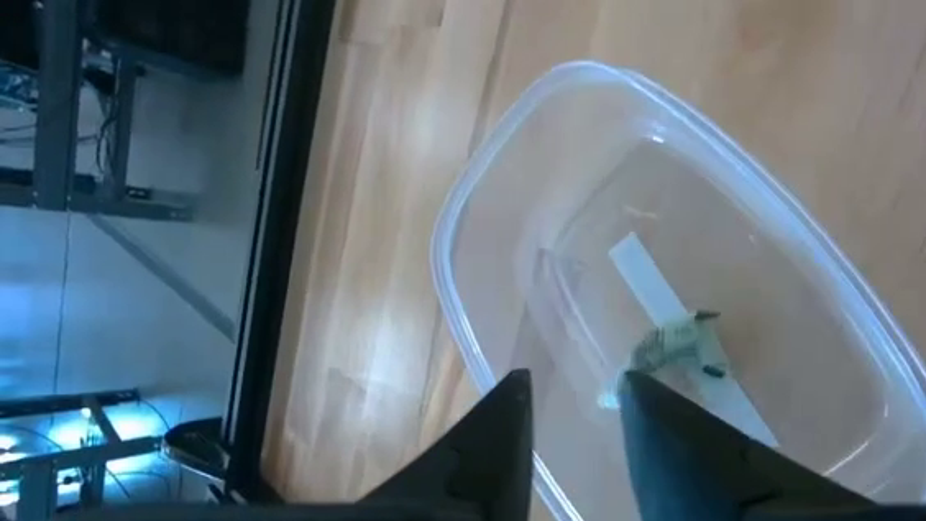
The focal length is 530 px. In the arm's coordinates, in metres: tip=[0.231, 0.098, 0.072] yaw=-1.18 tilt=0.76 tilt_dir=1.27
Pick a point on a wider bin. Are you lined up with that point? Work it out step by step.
Wider bin: pixel (690, 313)
Going straight down, the gripper lands at: (693, 382)
Error right in the picture ≈ -0.002 m
Error up in the picture ≈ 0.021 m
Picture right, in the arm's axes = (cos(yaw), sin(yaw)) = (cos(-1.18), sin(-1.18)) = (0.381, -0.925)
Picture up, in the arm's axes = (-sin(yaw), cos(yaw)) = (0.925, 0.381)
Move = error right · picture right + error up · picture up = -0.002 · (0.381, -0.925) + 0.021 · (0.925, 0.381) = (0.019, 0.010) m
Target = tip + move = (0.231, 0.098) + (0.019, 0.010) = (0.250, 0.108) m
Length of the move = √(0.019² + 0.010²) = 0.021 m
Lined up (within 0.02 m)? 0.021 ≥ 0.02, so no
